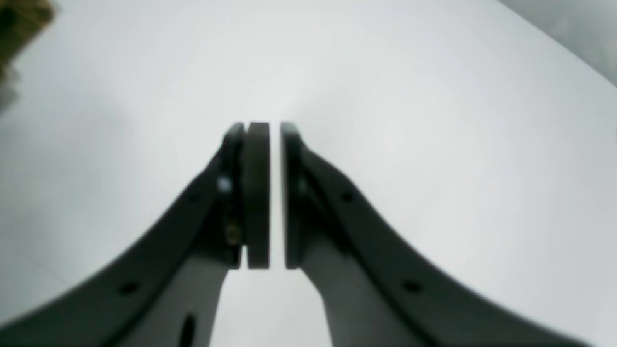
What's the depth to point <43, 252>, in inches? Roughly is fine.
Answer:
Around 9 in
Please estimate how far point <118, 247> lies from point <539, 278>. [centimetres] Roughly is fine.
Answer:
Around 38 cm
